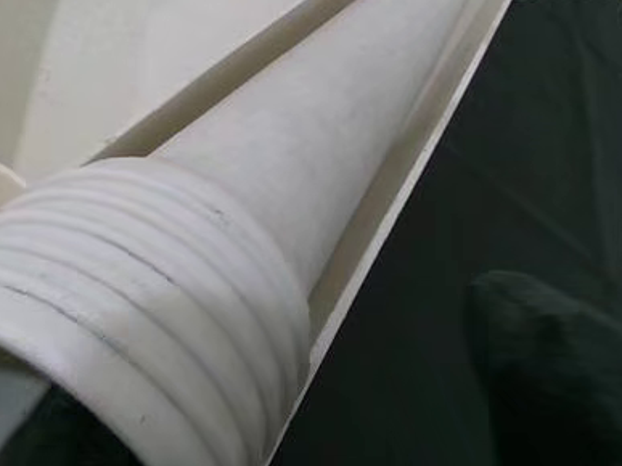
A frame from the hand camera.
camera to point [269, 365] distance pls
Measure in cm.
about 7.2 cm
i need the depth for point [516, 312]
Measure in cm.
about 8.3 cm
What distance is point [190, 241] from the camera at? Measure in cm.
about 7.3 cm
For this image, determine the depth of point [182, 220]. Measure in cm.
about 7.5 cm
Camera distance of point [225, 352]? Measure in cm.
about 6.8 cm
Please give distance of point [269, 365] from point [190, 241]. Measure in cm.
about 1.6 cm
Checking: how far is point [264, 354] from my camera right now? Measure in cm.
about 7.2 cm
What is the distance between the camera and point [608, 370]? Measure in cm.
about 7.0 cm
